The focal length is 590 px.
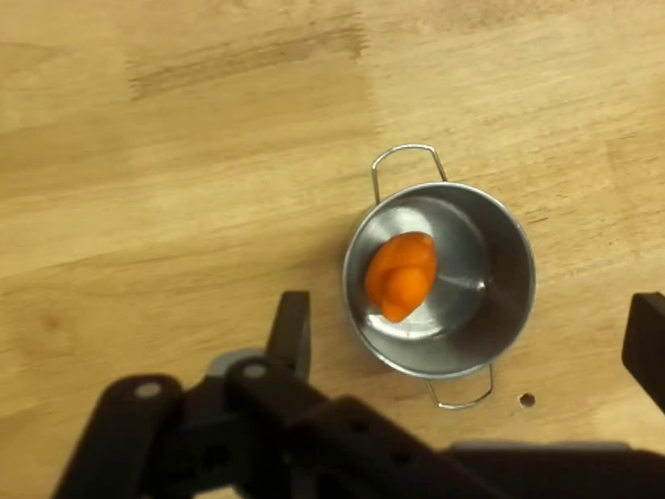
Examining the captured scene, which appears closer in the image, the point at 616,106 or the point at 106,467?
the point at 106,467

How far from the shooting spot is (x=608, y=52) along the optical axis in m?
0.343

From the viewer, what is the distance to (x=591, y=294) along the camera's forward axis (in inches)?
13.98

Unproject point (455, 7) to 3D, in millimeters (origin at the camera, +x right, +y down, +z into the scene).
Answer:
(71, -139, 338)

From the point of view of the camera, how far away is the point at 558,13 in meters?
0.340

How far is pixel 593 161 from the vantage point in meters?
0.348

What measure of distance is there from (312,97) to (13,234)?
18.4 cm

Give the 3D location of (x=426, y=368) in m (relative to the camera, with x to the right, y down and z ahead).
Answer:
(0.050, 0.063, 0.311)

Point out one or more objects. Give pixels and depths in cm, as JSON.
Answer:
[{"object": "orange rubber duck", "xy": [400, 275], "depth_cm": 29.6}, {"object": "round silvery metal pot", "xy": [496, 292], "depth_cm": 32.7}]

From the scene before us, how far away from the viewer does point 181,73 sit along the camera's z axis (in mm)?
335

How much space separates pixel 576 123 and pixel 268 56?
0.184 m

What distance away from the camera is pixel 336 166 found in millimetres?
342

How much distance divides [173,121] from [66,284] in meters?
0.110

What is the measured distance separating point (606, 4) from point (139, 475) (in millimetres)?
362

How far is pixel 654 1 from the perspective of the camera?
0.342 meters

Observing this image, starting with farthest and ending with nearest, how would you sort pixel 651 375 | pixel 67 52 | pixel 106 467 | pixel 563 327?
pixel 563 327, pixel 67 52, pixel 651 375, pixel 106 467

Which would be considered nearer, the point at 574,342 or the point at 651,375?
the point at 651,375

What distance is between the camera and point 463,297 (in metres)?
0.341
